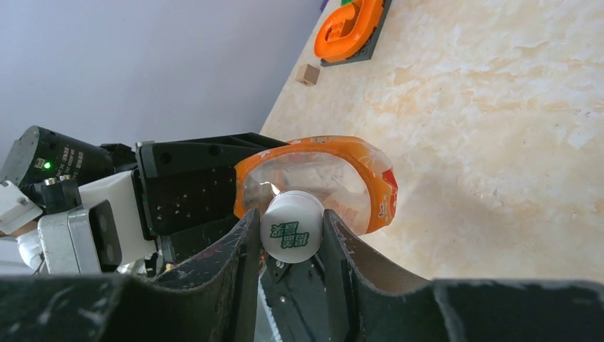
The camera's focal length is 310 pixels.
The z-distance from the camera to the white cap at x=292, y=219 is 134 mm.
